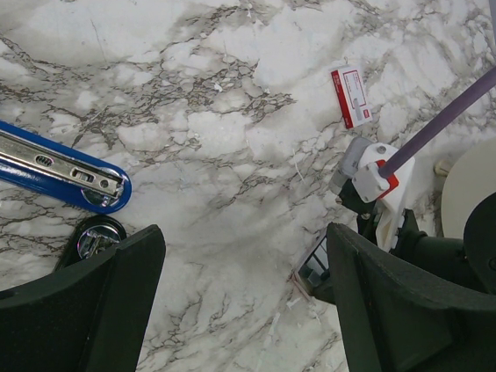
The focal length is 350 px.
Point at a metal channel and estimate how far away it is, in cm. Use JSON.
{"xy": [5, 146], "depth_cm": 20.1}
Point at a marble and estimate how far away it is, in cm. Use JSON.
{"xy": [186, 78], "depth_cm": 29.5}
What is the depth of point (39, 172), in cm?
21.7
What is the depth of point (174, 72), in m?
0.29
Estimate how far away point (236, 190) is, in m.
0.32
